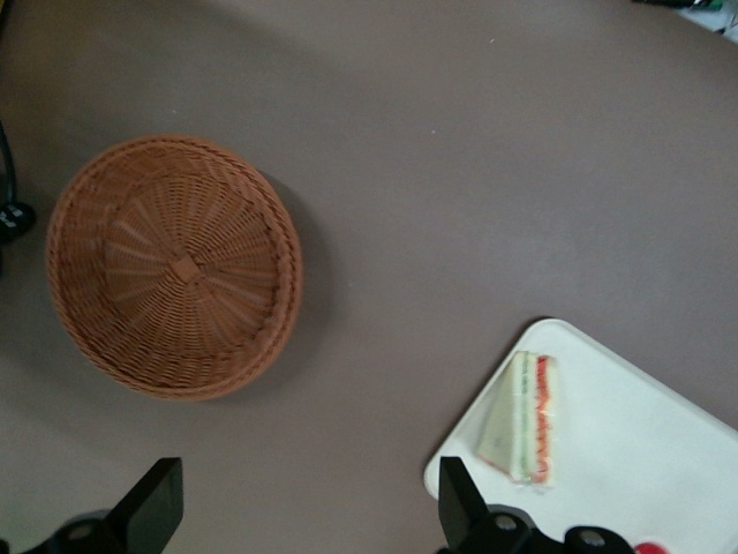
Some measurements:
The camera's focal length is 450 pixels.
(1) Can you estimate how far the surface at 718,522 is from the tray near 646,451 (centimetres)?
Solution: approx. 11.8 cm
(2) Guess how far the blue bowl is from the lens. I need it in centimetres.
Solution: I don't see the blue bowl anywhere in the frame.
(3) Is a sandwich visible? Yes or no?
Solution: yes
